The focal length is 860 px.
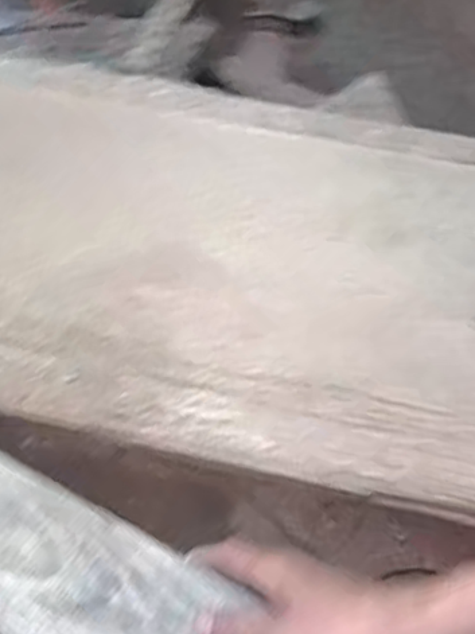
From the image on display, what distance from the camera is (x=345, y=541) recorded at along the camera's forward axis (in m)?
1.391

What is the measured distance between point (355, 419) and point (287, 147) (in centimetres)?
31.7

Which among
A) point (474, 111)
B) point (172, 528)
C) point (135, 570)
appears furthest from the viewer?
point (474, 111)

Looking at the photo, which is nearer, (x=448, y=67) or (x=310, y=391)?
(x=310, y=391)

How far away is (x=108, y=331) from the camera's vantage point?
3.042 ft

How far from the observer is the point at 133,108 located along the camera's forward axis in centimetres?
99.8

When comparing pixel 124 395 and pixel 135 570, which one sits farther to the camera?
pixel 124 395

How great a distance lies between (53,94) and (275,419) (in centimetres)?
46.0

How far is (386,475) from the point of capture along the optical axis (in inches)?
33.40

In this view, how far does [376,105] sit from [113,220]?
16.13 inches

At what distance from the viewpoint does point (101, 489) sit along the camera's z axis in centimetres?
145.8

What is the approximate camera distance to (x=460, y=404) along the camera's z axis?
0.880m

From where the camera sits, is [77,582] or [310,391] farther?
[310,391]

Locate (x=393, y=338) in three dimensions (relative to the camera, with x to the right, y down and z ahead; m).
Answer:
(0.162, 0.023, 0.904)

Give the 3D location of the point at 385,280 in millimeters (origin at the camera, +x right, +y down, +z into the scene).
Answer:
(156, -38, 920)

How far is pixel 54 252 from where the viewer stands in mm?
951

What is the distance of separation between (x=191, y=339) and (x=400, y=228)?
253 millimetres

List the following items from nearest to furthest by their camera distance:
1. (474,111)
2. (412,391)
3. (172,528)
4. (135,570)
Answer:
(135,570), (412,391), (172,528), (474,111)

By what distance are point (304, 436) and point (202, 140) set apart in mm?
358

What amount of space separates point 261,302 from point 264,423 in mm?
133

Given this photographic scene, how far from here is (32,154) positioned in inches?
37.79

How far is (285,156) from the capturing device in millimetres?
970

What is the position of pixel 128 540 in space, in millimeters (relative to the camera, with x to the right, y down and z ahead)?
(-75, 154, 589)
